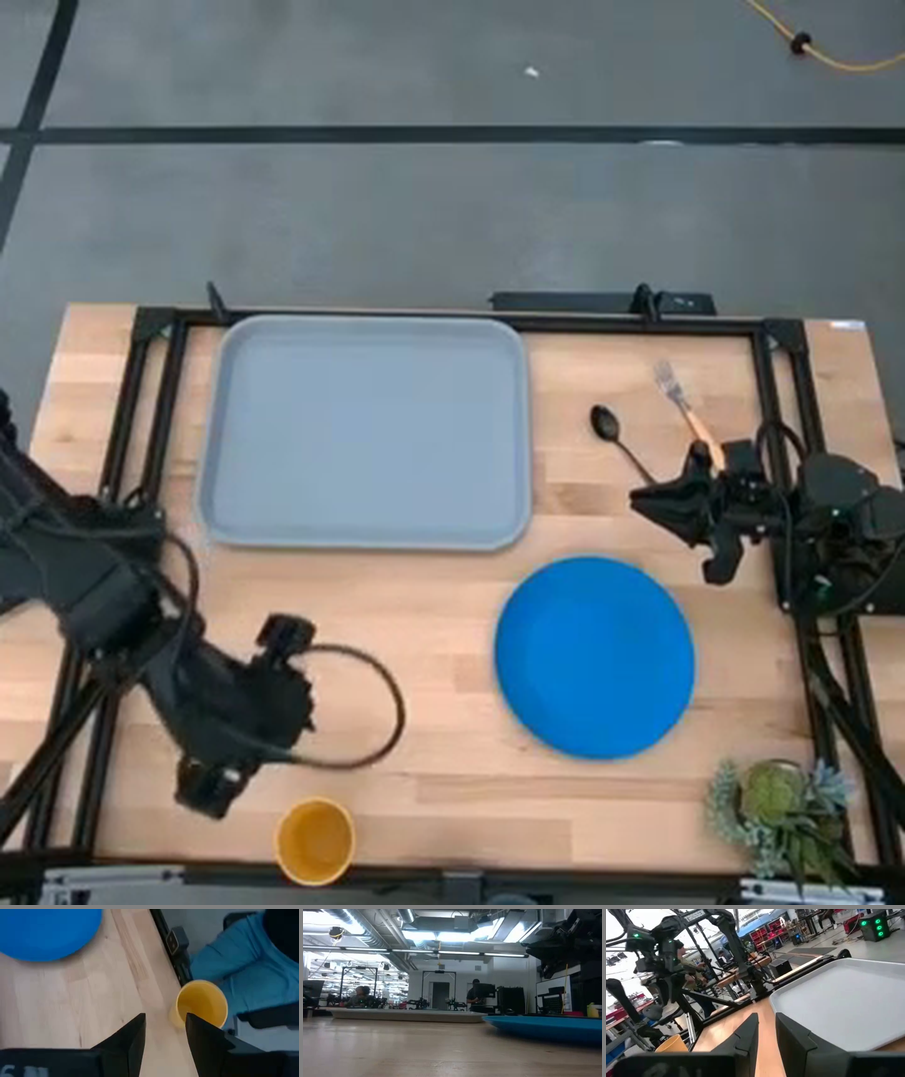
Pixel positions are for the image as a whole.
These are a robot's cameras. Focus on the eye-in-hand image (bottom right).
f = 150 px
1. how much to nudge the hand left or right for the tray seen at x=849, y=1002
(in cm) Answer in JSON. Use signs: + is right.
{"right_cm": 23.1}
